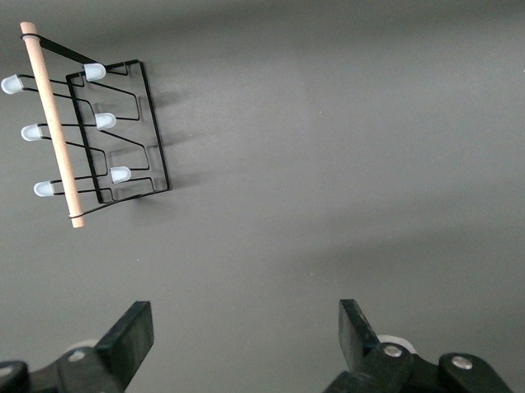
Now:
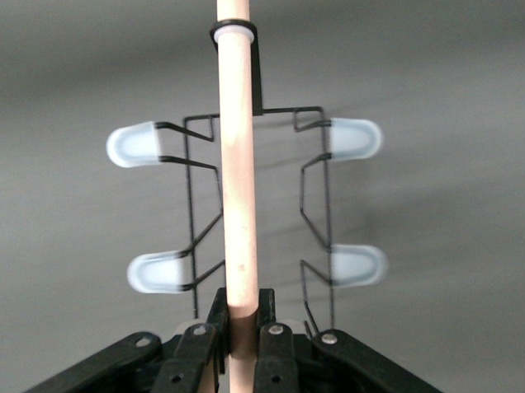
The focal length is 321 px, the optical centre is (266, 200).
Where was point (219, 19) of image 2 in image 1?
moved
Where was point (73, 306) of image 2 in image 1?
[51, 229]
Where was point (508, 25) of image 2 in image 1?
[367, 29]
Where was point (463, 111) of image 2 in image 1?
[342, 85]
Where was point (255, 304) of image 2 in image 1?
moved
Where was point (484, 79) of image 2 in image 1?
[354, 63]
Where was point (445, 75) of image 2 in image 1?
[328, 59]
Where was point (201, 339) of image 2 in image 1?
on the gripper
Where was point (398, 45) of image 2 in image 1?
[296, 37]
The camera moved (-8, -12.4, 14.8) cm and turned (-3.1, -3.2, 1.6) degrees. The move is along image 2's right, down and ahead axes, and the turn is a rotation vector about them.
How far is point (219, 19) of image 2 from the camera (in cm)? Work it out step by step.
Same point in image 1: it moved, so can't triangulate
Depth by eye ~ 13.9 cm
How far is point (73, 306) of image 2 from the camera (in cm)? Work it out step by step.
Same point in image 1: (51, 229)
Lens distortion: small
Corrected for the turn = (51, 229) rotated by (3.1, 3.2, -1.6) degrees = (77, 216)
Shift in y = 216 - 306 = -90 px
Pixels from centre = 216 - 200 = 16 px
Depth = (focal length * move down - pixels from centre * move ahead) / shift = (321 * (-12.4) - 16 * 14.8) / (-90) = (-3980.4 - 236.8) / (-90) = -4217.2 / (-90) = 46.9 cm
